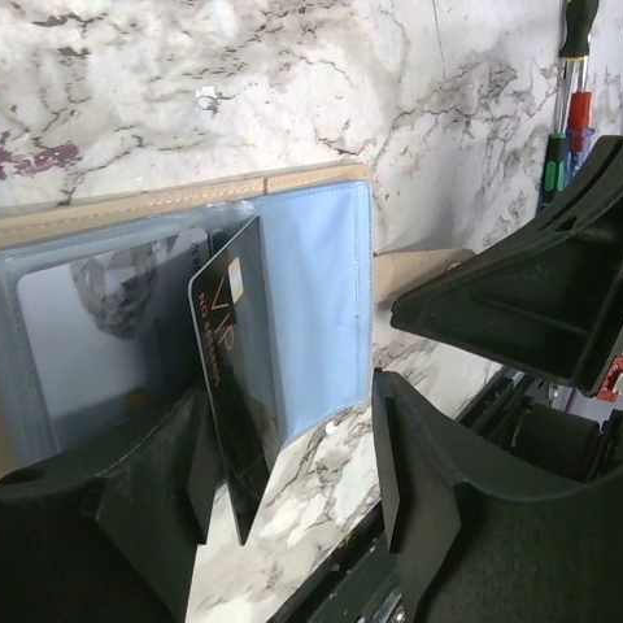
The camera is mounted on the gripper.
gripper tip distance to the dark card: 3.2 centimetres
